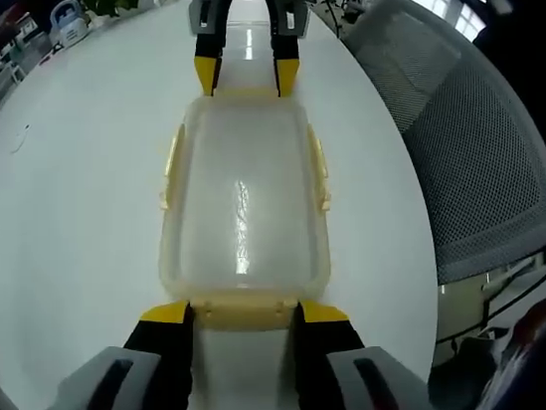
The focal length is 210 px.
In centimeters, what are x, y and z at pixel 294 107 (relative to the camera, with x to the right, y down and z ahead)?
(2.2, -9.0, 18.1)

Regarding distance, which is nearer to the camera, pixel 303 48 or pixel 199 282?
pixel 199 282

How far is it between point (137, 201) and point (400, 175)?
230 millimetres

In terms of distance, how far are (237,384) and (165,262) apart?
0.315 ft

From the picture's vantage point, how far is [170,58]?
21.9cm

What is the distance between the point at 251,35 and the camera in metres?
0.261

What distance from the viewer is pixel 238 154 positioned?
149 mm

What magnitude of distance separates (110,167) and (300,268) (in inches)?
7.01

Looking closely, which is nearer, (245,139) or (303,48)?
(245,139)

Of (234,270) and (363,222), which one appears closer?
(234,270)

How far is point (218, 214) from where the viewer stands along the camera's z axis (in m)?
0.131

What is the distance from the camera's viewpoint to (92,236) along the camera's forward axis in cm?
12.1

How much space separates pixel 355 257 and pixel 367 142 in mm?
111

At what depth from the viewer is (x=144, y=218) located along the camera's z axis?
13.3 centimetres

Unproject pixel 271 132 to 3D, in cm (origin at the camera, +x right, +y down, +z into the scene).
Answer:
(-0.1, -5.7, 16.1)

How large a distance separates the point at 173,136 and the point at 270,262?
0.431ft

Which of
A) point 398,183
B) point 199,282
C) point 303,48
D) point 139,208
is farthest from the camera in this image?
point 303,48

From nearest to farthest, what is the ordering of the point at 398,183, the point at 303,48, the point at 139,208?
1. the point at 139,208
2. the point at 398,183
3. the point at 303,48

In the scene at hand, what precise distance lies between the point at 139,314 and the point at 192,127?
151 mm

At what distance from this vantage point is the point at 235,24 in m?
0.283

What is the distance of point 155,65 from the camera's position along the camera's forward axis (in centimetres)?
21.1

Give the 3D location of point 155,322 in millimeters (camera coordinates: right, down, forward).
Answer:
(-52, 54, 74)

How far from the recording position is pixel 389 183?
0.169 metres
